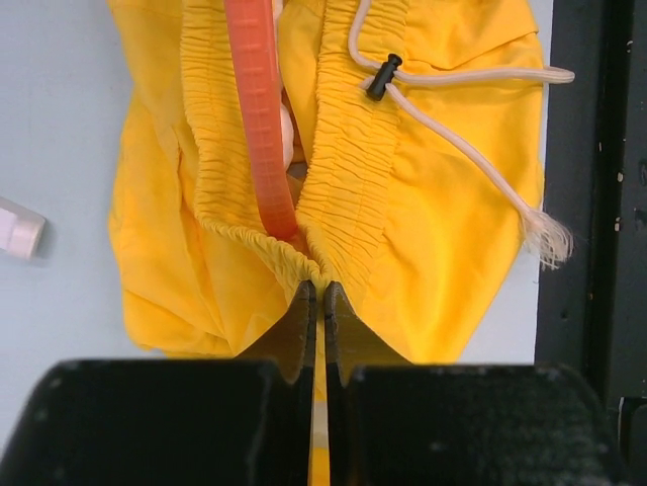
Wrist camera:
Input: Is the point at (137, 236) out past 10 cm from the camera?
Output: yes
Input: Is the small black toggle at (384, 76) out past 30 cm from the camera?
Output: no
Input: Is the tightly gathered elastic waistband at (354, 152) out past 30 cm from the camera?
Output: no
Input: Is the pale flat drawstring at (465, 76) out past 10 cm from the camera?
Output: yes
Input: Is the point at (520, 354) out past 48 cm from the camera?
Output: no
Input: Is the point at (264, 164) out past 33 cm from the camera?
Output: no
